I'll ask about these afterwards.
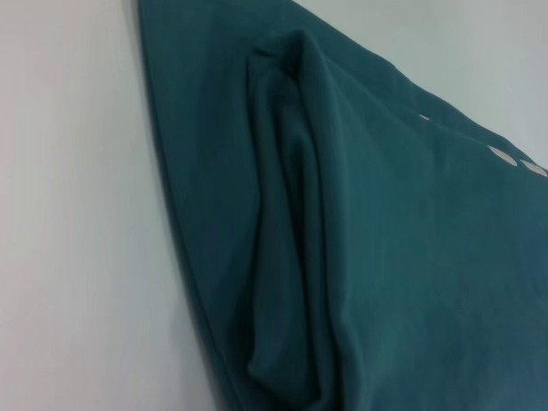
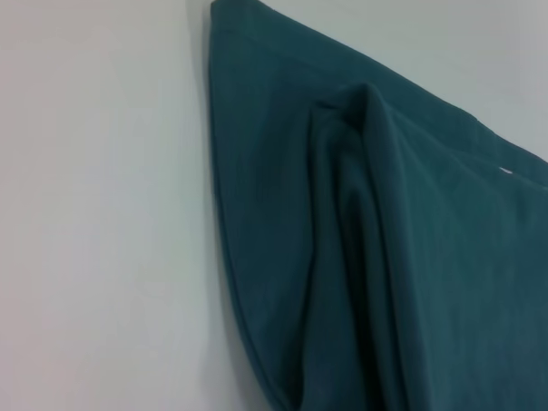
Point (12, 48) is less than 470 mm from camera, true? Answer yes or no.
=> Yes.
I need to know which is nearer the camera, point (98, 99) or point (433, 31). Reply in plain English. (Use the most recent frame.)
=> Point (98, 99) is the nearer one.
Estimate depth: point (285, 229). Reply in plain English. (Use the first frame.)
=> 220 mm.
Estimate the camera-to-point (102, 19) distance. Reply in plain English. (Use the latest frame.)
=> Its depth is about 242 mm.
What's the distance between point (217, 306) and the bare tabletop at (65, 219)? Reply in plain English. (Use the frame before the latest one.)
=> Estimated: 63 mm.
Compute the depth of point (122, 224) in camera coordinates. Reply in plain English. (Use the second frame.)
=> The depth is 204 mm.
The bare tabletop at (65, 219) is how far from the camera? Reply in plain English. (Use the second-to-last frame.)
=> 183 mm.
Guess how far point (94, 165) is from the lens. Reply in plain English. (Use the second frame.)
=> Maybe 209 mm.
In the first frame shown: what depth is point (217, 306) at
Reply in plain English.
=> Its depth is about 207 mm.
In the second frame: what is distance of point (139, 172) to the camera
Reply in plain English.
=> 218 mm.
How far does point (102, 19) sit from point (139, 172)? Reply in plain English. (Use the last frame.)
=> Close to 75 mm.
